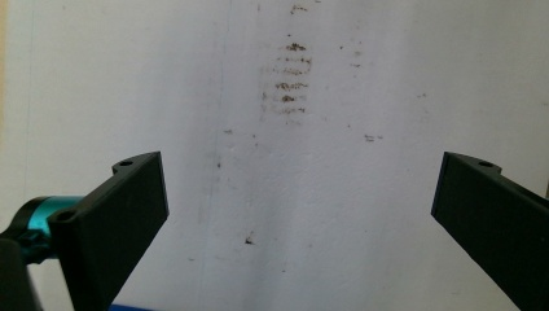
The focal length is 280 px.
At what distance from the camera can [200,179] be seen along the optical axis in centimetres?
25.9

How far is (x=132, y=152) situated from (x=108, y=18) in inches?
4.80

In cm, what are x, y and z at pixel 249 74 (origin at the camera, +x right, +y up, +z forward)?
(-2.3, 7.2, 25.0)

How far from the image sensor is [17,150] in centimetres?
26.4

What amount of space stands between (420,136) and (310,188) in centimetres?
10.8

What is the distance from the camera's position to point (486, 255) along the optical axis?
0.08 meters

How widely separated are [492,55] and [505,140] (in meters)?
0.08

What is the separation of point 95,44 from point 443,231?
0.36m

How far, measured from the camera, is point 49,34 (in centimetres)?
25.5

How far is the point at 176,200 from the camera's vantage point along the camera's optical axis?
261 mm

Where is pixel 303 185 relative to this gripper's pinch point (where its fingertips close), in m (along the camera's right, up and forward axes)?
(0.017, -0.020, 0.142)

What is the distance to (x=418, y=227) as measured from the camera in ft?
0.84

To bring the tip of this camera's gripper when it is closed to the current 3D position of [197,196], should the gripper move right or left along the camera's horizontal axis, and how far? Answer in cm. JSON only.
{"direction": "left", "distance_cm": 8.1}

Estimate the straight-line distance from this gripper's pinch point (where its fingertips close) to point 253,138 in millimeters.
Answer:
146

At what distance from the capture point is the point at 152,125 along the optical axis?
0.26 meters

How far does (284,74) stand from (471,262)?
0.794 feet

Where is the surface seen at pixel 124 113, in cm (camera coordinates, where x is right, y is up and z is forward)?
(-13.8, 3.9, 25.7)

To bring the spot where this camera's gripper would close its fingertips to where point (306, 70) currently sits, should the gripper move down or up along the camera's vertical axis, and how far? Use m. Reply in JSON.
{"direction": "up", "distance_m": 0.082}

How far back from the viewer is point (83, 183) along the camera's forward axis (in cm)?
26.3

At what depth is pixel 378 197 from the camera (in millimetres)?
254

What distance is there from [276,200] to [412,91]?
0.15 meters

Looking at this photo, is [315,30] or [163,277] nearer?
[315,30]

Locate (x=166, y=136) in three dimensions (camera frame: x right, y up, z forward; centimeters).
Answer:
(-9.9, 1.7, 25.7)
